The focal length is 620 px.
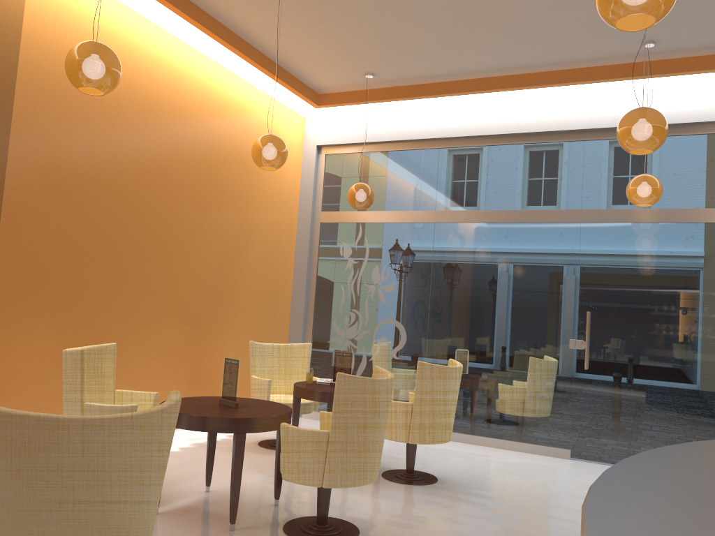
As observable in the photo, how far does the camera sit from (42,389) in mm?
4747

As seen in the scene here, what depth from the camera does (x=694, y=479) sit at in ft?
3.74

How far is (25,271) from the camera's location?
458 centimetres

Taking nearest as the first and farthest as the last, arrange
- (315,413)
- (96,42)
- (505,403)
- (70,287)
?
(96,42) → (70,287) → (505,403) → (315,413)

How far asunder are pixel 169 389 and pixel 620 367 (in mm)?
4530

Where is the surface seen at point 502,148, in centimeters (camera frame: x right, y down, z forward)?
(166, -137, 708)

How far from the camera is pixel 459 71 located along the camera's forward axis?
21.6 feet

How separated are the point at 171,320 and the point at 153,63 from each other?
95.0 inches

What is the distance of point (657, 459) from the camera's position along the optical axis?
1.29 meters

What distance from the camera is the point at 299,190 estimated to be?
318 inches

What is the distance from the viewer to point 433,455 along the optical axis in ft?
20.4

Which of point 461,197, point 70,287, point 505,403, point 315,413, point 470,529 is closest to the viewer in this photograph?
point 470,529

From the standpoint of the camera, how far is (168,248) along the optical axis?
593cm

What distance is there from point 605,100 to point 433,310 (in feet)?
9.66

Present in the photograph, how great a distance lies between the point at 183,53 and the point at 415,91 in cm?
256

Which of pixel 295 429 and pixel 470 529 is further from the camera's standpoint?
pixel 470 529

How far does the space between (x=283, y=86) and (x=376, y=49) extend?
4.28 feet

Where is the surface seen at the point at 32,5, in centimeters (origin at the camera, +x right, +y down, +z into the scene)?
(-240, -193, 457)

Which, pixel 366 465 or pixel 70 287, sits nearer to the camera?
pixel 366 465

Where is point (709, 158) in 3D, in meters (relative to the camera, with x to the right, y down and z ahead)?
(3.51, -1.10, 6.18)

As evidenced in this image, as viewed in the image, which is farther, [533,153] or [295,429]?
[533,153]

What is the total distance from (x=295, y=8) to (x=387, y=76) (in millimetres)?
1667

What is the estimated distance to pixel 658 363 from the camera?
6.19 meters
